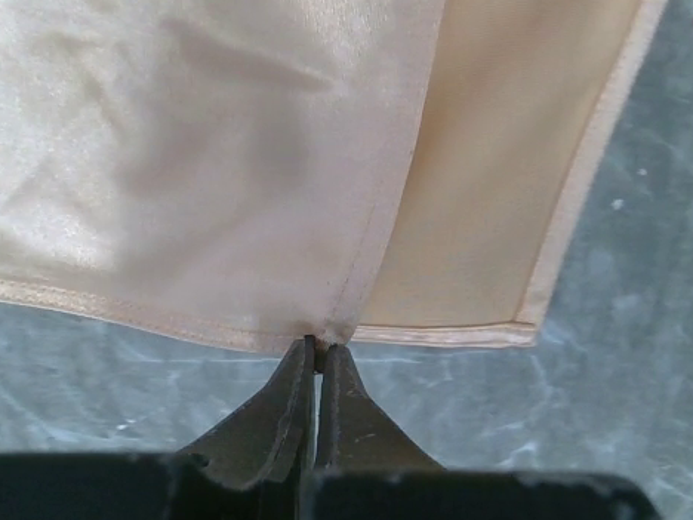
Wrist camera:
which farther point (604, 335) or point (612, 37): point (604, 335)
point (12, 405) camera range: 20.2 cm
lens-to-point (467, 371) distance: 19.7 cm
measured depth of point (409, 65): 14.9 cm
